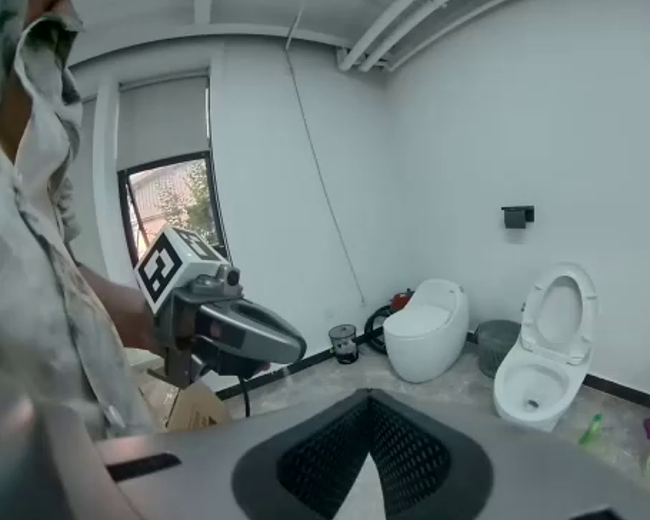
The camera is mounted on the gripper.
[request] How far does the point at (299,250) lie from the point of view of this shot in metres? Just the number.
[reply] 1.94
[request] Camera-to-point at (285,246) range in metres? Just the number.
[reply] 1.90
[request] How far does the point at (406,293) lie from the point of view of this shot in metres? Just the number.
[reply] 2.03
